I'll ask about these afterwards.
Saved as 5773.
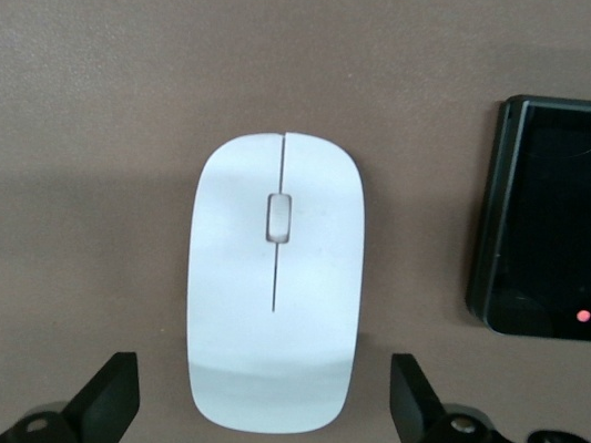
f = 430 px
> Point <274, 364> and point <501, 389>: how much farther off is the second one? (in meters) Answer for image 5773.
0.028
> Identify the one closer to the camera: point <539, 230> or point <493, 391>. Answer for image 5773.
point <539, 230>
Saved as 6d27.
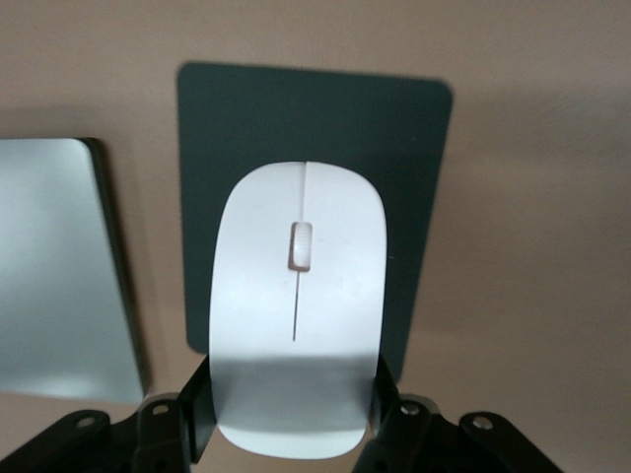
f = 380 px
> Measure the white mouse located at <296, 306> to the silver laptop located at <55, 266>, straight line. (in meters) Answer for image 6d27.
0.240
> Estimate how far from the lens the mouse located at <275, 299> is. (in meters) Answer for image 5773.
0.135
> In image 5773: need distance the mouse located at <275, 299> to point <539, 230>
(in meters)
0.090
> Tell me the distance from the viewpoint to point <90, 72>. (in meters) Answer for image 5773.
0.147
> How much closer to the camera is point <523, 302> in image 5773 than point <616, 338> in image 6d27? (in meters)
0.094
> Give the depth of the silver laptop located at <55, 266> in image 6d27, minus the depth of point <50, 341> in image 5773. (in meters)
0.114
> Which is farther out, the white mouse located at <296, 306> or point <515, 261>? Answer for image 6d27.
point <515, 261>
